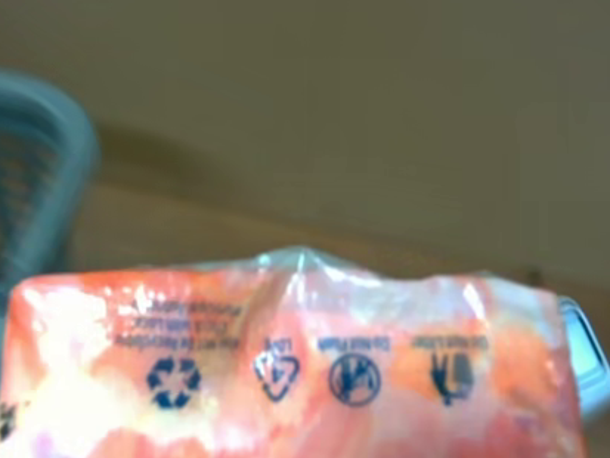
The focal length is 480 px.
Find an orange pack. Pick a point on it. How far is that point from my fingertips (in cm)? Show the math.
Where the fingertips would meet: pixel (270, 401), depth ≈ 9.5 cm
Orange pack: pixel (278, 373), depth ≈ 5.8 cm
Ahead = object depth - fingertip depth = 5.8 - 9.5 = -3.7 cm
Right of the fingertips ≈ 0.1 cm
Down from the fingertips ≈ -1.7 cm
Total distance = sqrt(ahead^2 + right^2 + down^2) = sqrt((-3.7)^2 + 0.1^2 + (-1.7)^2) = 4.1 cm
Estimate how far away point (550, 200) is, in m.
0.593
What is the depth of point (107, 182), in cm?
65.3
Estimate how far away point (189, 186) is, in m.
0.657
